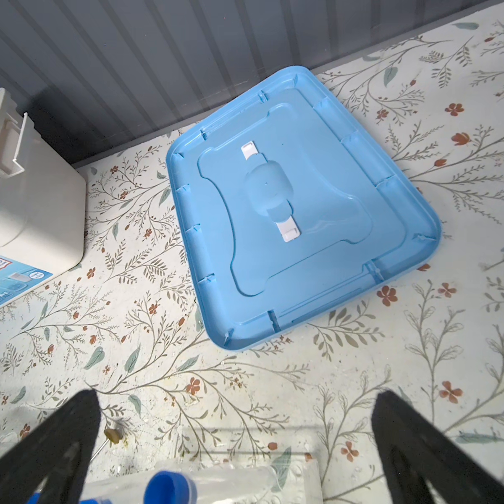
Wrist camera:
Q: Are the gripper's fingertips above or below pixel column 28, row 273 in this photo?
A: Below
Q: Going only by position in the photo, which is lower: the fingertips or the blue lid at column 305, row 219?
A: The fingertips
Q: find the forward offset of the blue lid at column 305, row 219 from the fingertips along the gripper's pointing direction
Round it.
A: Around 9 in
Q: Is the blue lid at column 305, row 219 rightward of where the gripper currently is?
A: Yes
